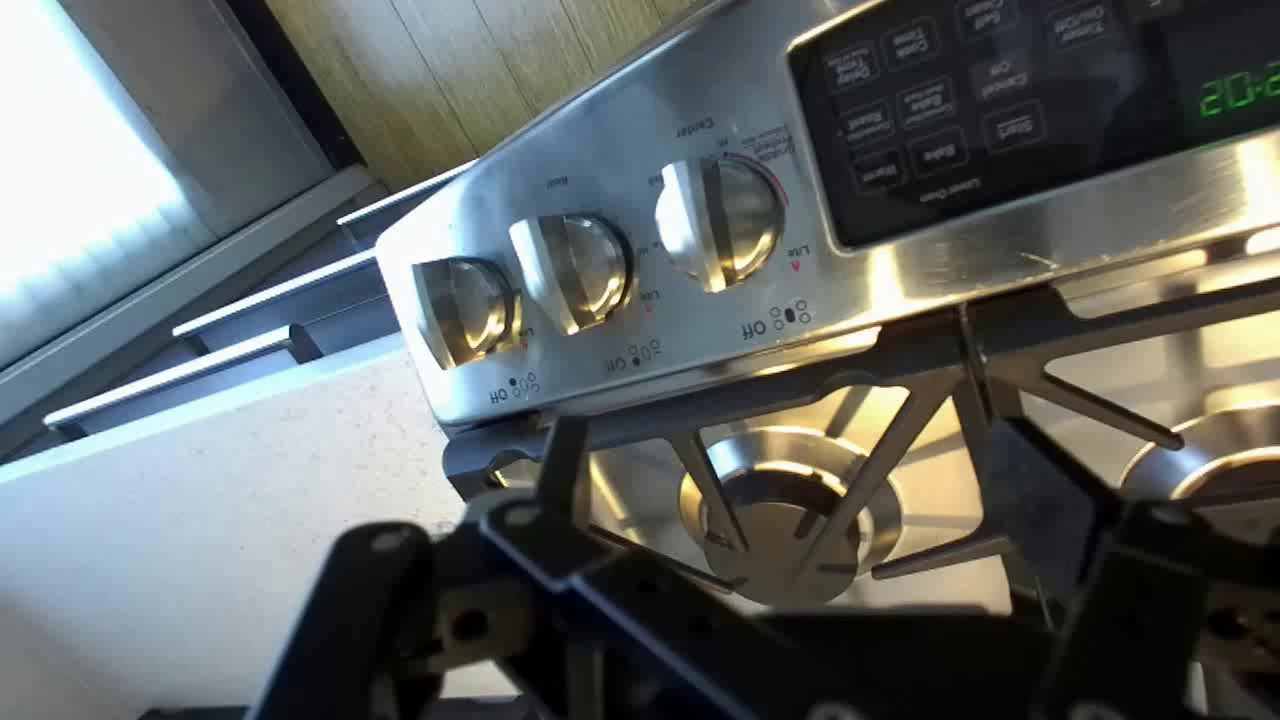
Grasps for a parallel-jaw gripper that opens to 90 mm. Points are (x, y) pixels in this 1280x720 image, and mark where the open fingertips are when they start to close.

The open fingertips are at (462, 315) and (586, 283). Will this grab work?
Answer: No

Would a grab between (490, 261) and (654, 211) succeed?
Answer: Yes

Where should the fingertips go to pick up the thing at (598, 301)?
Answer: [[521, 280], [640, 251]]

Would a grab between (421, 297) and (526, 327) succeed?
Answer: Yes

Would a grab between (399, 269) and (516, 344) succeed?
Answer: No

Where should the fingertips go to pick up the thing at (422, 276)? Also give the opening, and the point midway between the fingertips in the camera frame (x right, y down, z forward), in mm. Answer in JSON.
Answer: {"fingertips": [[422, 222], [497, 385]], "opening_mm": 86, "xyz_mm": [-88, -27, 355]}

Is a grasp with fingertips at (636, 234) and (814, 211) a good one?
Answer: No

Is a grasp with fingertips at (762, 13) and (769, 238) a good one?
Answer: No

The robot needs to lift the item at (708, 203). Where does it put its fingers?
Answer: [[711, 119], [715, 319]]

